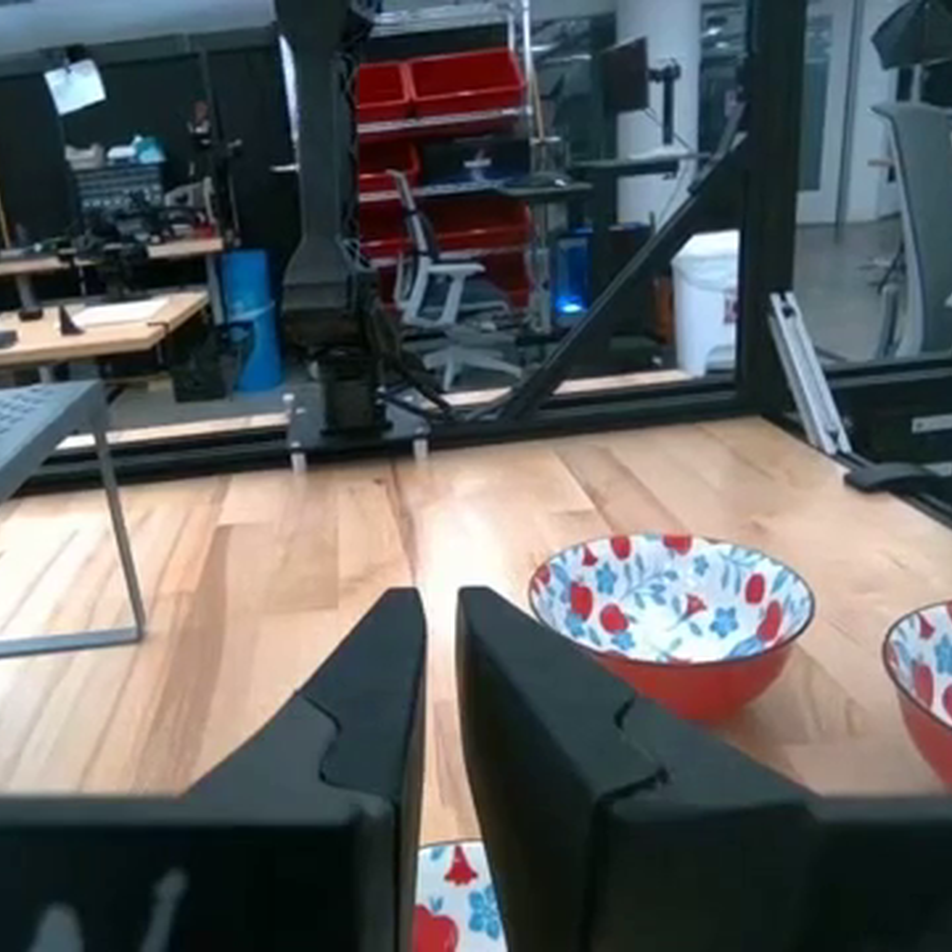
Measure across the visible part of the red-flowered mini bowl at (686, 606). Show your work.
Real size: about 11.2 cm
Edges: (575, 547), (782, 670)
Size in pixels = sqrt((782 - 575)^2 + (670 - 547)^2) = 241 px
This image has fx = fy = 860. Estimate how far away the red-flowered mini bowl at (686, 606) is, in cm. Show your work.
Distance = focal length * real size / size in pixels = 860 * 11.2 / 241 = 40.0 cm
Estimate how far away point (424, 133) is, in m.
4.448
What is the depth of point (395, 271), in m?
4.329
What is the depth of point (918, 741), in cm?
30.9
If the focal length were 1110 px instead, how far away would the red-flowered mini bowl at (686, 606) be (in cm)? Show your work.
Distance = focal length * real size / size in pixels = 1110 * 11.2 / 241 = 51.6 cm
